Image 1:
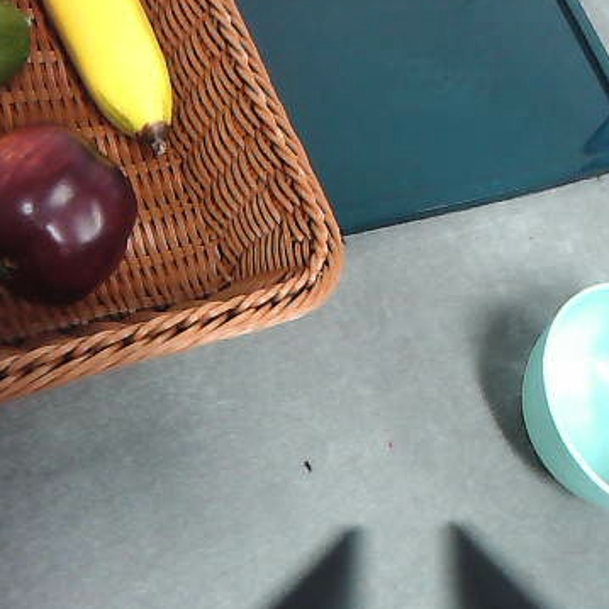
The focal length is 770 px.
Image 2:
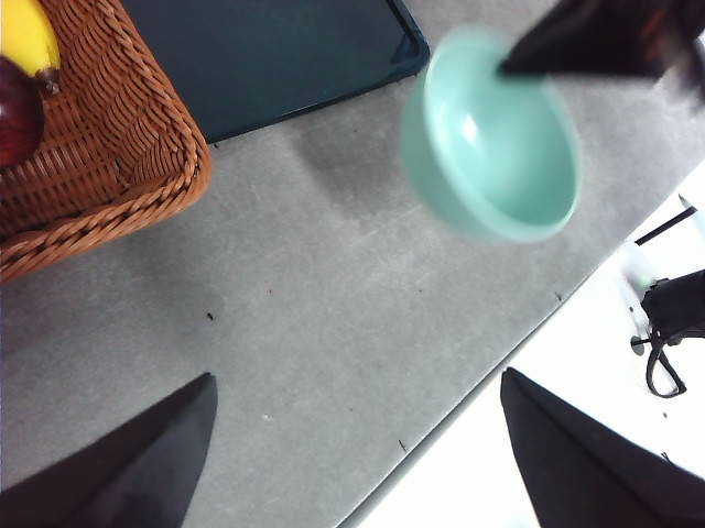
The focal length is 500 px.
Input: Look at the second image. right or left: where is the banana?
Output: Left.
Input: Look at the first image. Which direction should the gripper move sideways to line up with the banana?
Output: Left.
